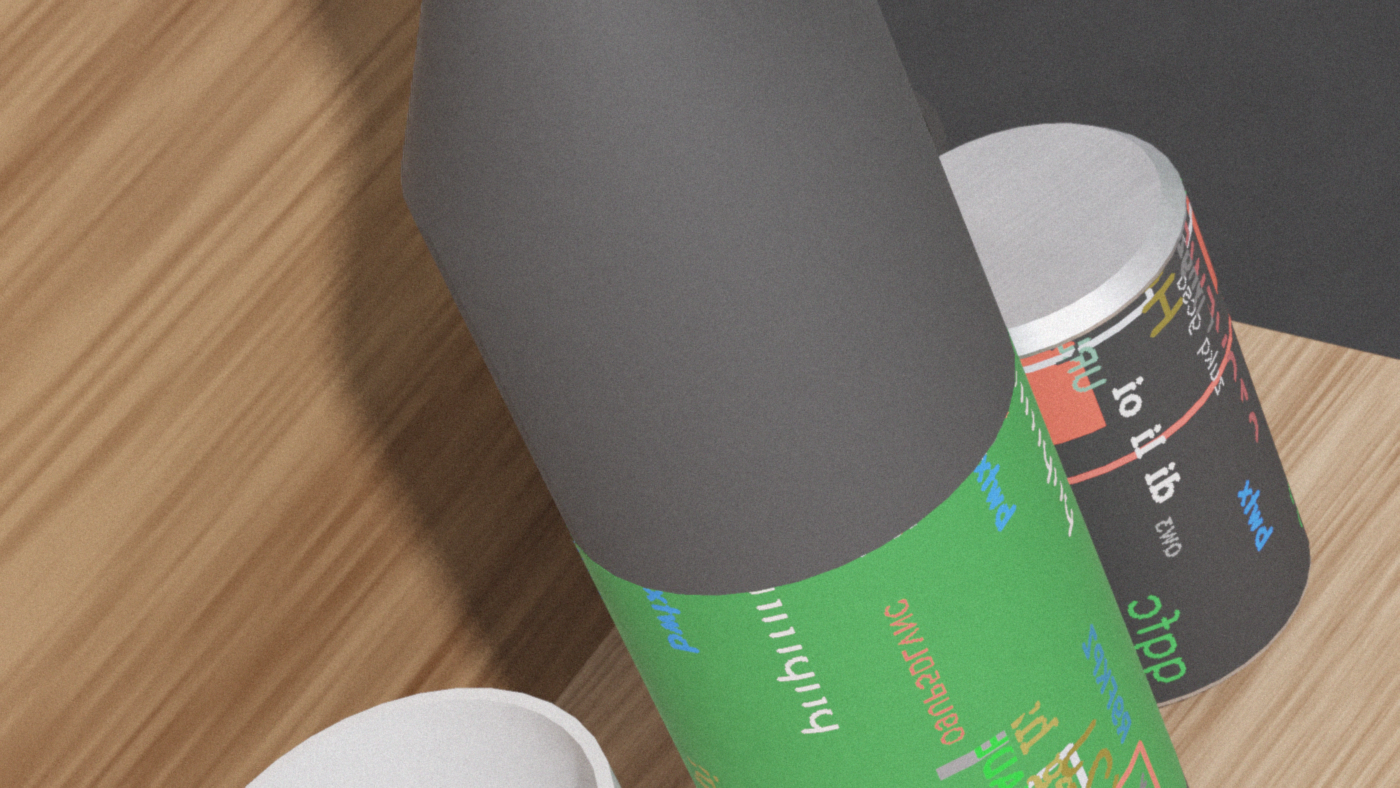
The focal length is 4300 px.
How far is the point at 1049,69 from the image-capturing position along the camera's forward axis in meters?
2.716

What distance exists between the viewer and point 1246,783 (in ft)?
2.939

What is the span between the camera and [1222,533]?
35.28 inches

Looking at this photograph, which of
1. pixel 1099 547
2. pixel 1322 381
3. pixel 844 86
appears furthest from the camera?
pixel 1322 381

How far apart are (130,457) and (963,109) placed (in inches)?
73.77

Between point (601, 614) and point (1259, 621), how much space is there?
16.6 centimetres

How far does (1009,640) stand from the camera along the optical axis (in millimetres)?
774

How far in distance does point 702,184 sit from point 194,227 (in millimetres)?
204

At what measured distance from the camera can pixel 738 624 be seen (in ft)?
2.487

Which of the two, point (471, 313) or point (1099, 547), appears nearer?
point (471, 313)

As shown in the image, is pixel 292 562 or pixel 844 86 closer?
pixel 844 86

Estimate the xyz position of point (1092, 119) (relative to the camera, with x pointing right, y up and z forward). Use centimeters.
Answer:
(24.3, 17.0, 266.1)

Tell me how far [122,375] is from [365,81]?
0.088 m

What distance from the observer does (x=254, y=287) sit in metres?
0.894

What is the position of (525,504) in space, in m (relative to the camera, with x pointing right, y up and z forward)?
(-0.039, -0.025, 0.972)

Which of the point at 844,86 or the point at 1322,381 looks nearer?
the point at 844,86

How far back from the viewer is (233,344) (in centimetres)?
89.2

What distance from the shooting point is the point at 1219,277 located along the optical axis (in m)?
2.504

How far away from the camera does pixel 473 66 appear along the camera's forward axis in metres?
0.707

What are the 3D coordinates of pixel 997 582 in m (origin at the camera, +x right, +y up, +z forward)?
(0.053, -0.034, 0.768)

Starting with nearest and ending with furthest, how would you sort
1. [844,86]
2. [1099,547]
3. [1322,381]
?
[844,86] < [1099,547] < [1322,381]

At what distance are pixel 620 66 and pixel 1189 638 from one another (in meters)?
0.260

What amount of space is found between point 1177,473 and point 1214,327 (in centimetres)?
3.1
